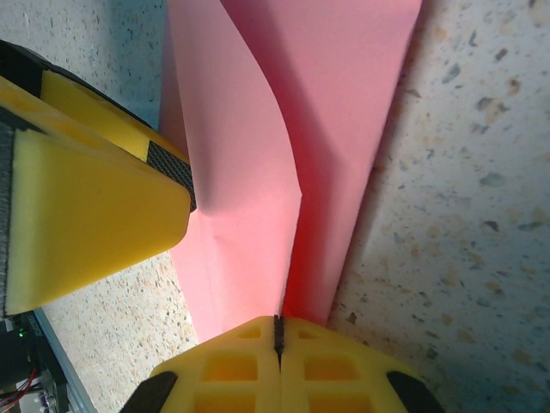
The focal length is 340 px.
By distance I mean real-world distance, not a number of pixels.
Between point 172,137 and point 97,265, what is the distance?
71mm

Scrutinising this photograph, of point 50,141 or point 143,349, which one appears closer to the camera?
point 50,141

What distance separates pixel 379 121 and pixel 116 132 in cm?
8.6

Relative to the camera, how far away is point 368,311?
0.082 meters

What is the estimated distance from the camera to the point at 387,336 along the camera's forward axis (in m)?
0.080

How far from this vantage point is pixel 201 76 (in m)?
0.110

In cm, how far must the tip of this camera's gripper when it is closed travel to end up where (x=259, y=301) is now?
1.4

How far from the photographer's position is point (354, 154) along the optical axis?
7.6 cm

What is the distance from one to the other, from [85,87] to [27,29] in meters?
0.185

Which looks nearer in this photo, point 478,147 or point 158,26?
point 478,147

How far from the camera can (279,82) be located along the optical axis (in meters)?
0.086

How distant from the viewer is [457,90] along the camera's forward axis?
6.1 centimetres

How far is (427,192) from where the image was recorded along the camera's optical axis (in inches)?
2.66

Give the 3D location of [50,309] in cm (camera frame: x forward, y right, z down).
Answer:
(35.6, -24.2, 10.6)

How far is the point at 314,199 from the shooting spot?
0.085m

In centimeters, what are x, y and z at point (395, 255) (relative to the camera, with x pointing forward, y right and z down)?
(7.5, 2.7, 1.0)

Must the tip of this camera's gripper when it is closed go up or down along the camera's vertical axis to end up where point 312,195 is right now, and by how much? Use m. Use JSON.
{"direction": "up", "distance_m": 0.038}

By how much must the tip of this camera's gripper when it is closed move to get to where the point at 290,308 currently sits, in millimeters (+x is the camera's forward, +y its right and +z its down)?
(4, 3, -6)

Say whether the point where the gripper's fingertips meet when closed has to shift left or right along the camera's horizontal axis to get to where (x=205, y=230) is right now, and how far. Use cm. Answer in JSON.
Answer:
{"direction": "left", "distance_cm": 2.6}

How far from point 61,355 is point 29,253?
15.05 inches

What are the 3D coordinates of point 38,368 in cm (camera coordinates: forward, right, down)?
(40.6, -29.0, 19.3)

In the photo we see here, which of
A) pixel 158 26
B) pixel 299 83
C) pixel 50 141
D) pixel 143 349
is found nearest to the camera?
pixel 50 141

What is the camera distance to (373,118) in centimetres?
7.2

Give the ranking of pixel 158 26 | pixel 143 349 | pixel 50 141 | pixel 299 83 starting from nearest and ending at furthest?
pixel 50 141 → pixel 299 83 → pixel 158 26 → pixel 143 349

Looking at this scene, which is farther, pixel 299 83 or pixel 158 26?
pixel 158 26

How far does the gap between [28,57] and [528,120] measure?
0.439 feet
